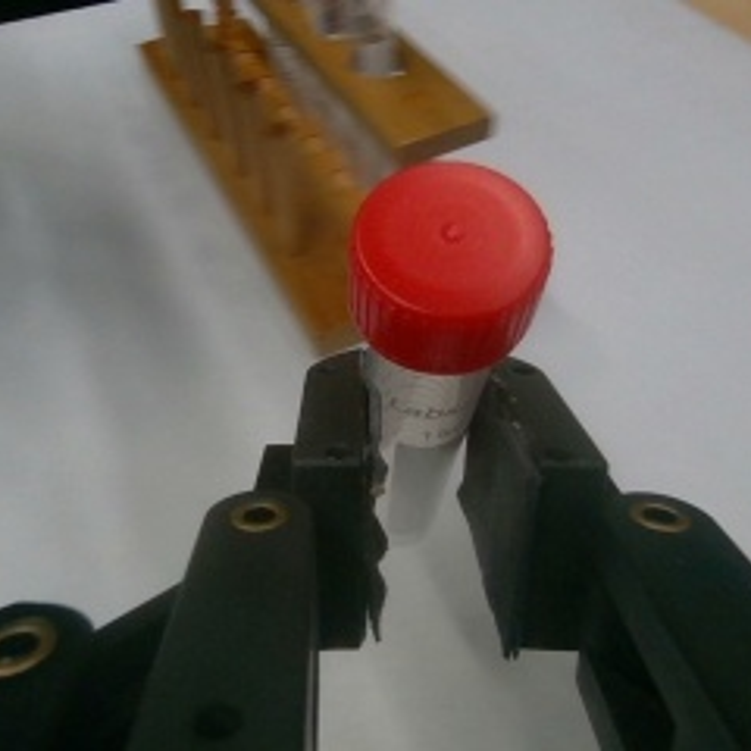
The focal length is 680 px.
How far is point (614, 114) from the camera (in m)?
0.358
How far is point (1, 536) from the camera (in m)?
0.222
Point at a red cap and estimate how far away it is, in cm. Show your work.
Location: (452, 239)
Edge pixels: (450, 164), (450, 373)
Span in pixels = 373 − 164 = 209 px
Actual span ≈ 1.9 cm
Distance = focal length × actual span / span in pixels = 680 × 1.9 / 209 = 6.2 cm
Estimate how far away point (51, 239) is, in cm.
30.8
